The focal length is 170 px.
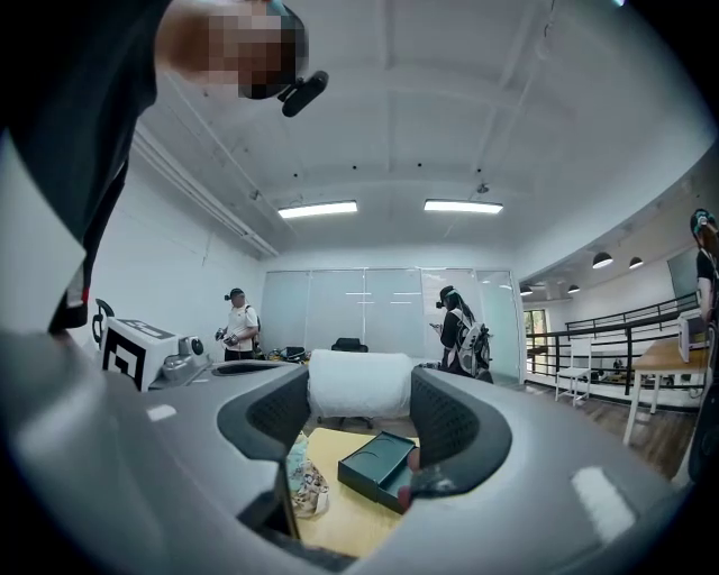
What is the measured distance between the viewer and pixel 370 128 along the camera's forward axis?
5.690 feet

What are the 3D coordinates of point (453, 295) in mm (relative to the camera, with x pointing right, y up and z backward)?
(867, -108, -1496)

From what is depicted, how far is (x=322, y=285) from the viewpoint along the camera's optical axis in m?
3.08

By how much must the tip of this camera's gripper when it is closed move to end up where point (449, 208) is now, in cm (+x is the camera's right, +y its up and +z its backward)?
(115.4, 105.2, -185.5)

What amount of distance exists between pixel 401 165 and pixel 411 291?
2.06m

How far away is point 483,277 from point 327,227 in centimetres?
324.3

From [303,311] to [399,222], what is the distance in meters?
2.52

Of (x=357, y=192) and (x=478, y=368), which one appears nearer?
(x=478, y=368)

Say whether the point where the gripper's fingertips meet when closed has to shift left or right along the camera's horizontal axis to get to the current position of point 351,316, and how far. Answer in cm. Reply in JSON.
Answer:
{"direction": "left", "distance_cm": 18.5}

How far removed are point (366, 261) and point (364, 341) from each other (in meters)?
1.45

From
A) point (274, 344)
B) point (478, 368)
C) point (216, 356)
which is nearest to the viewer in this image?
point (478, 368)

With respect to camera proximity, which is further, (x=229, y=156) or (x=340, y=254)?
(x=340, y=254)

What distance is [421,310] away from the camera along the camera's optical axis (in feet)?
9.04

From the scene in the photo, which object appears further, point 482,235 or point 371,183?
point 482,235

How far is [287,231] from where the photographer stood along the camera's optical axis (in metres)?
3.52

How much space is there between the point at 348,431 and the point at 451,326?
1566 millimetres

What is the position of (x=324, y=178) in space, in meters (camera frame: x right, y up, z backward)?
(-0.631, 1.768, -2.498)

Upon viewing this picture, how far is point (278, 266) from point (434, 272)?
3090mm

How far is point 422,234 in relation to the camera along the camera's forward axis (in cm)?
311.7

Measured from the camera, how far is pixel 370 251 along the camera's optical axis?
3.16 metres

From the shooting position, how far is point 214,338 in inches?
84.38

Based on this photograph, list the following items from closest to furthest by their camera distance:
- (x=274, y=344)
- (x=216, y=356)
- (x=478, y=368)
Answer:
1. (x=478, y=368)
2. (x=216, y=356)
3. (x=274, y=344)

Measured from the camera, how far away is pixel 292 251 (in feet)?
11.08

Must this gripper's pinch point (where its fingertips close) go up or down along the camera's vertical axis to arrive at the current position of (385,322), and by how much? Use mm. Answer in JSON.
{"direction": "down", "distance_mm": 590}

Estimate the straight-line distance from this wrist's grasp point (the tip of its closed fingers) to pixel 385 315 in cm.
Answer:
276.9

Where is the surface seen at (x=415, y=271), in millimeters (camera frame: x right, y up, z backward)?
(949, 240, -2951)

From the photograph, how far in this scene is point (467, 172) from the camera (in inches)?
85.21
